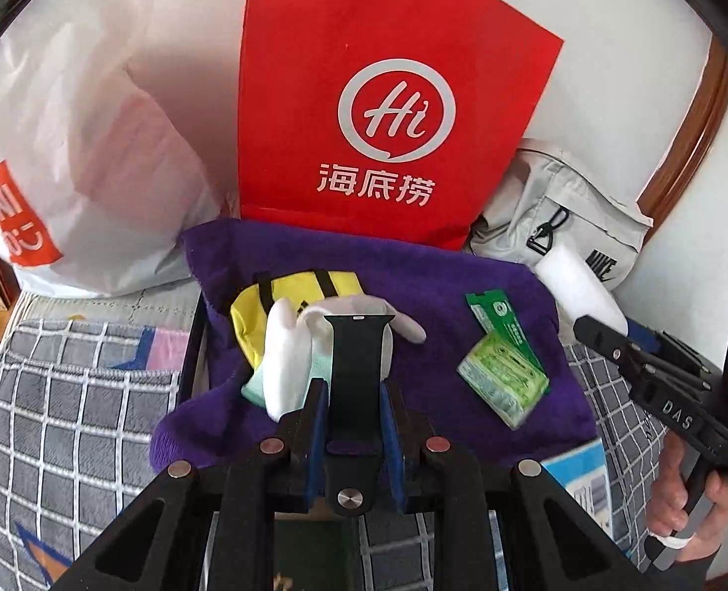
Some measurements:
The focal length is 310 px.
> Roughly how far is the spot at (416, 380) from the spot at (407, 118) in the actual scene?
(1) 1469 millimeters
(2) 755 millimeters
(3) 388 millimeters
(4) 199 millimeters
(4) 199 millimeters
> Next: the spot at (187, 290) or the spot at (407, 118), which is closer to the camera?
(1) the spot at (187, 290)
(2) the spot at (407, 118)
(2) the spot at (407, 118)
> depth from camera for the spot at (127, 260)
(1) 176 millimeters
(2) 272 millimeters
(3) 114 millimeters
(1) 176 millimeters
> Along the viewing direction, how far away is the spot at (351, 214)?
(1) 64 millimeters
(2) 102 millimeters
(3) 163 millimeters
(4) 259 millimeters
(4) 259 millimeters
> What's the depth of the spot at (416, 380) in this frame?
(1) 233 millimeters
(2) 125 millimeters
(1) 233 millimeters
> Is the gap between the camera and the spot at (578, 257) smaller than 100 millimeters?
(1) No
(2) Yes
(1) No
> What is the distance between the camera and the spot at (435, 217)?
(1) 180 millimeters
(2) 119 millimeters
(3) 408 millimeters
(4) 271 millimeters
(4) 271 millimeters
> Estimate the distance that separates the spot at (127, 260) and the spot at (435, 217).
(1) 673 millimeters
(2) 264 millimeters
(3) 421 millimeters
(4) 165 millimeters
(2) 264 millimeters
